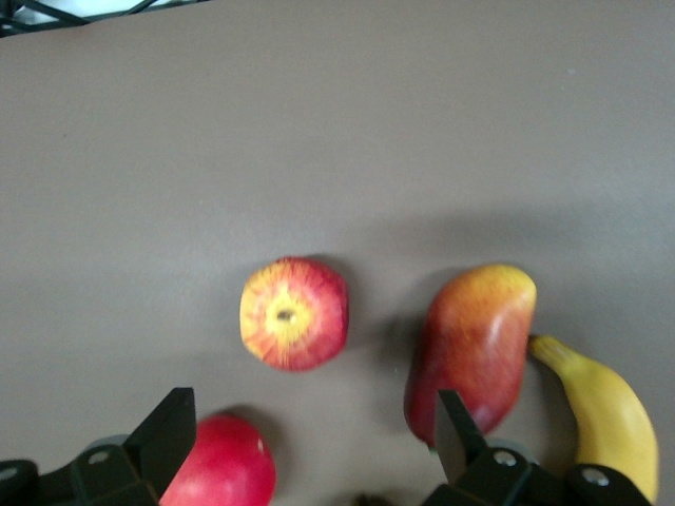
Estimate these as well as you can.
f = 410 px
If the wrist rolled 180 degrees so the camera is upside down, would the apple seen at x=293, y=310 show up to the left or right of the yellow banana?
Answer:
right
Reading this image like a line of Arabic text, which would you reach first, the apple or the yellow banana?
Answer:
the yellow banana
